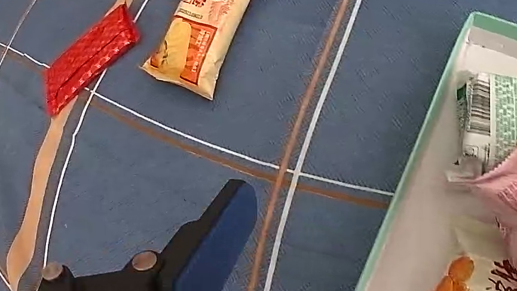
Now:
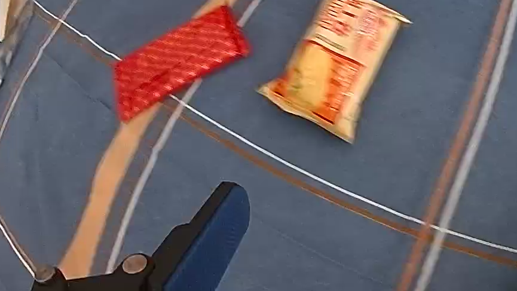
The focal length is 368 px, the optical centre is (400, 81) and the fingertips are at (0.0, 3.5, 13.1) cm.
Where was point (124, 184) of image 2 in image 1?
[53, 170]
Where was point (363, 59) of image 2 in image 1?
[217, 22]
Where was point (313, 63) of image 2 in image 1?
[177, 34]
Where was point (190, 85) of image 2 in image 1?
[98, 76]
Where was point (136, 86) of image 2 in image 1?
[59, 86]
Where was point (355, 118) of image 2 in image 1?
[214, 76]
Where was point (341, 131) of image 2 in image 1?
[202, 90]
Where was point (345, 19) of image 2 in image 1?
out of view
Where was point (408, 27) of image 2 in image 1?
out of view
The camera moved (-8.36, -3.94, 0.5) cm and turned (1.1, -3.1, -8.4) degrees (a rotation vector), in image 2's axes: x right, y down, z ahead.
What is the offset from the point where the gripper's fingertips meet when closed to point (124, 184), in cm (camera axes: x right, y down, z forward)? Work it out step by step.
Match in image 1: (53, 170)
Lens distortion: too large to triangulate
Estimated depth ~ 20.1 cm
Right of the camera ~ -19.8 cm
Down from the camera ~ 7.4 cm
From the fingertips = (right, down, depth) - fingertips = (-19.8, 7.4, 20.1) - (0.0, 3.5, 13.1) = (-19.8, 3.9, 7.0) cm
Would closing now pinch that exact spot? no
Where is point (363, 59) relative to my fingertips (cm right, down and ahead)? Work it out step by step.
Match in image 1: (217, 22)
Lens distortion: too large to triangulate
Estimated depth ~ 23.1 cm
Right of the camera = (x - centre x) * depth / focal length = (363 - 400) * 23.1 / 368 = -2.3 cm
Down from the camera = (y - centre y) * depth / focal length = (59 - 81) * 23.1 / 368 = -1.4 cm
From the fingertips = (right, down, depth) - fingertips = (-2.3, -1.4, 23.1) - (0.0, 3.5, 13.1) = (-2.3, -4.9, 10.0) cm
Would closing now pinch that exact spot? no
